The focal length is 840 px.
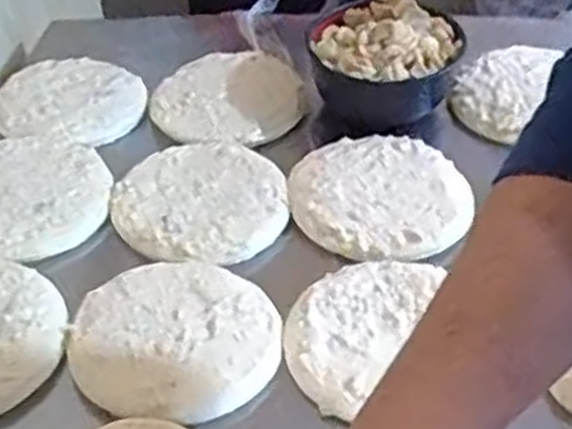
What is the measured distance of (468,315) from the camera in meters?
0.319

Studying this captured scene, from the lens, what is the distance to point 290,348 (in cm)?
58.9

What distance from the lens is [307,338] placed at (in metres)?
0.582

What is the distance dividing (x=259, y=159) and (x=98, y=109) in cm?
17.0

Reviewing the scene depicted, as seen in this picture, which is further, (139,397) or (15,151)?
(15,151)

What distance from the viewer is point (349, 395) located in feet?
1.783

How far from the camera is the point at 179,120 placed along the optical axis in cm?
79.4

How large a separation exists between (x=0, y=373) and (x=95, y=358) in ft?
0.210

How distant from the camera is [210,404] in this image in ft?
1.792

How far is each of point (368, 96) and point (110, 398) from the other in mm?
421

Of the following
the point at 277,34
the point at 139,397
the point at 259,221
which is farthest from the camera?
the point at 277,34

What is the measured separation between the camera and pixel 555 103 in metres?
0.388

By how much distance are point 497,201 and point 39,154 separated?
488 mm

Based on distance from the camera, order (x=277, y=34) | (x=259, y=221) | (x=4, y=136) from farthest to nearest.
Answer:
(x=277, y=34), (x=4, y=136), (x=259, y=221)

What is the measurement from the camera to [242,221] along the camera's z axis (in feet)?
2.240

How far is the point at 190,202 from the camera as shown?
0.698 meters

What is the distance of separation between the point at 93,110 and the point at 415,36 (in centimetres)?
30.9

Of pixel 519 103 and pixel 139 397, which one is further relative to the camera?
pixel 519 103

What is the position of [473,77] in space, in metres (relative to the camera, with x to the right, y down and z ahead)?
(0.180, -0.131, 0.829)

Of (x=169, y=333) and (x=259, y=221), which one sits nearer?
(x=169, y=333)

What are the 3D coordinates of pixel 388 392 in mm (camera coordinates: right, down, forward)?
(36, 64, 298)

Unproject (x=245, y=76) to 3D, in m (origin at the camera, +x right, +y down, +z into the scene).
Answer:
(-0.041, -0.138, 0.853)

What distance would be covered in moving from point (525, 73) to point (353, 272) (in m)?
0.308
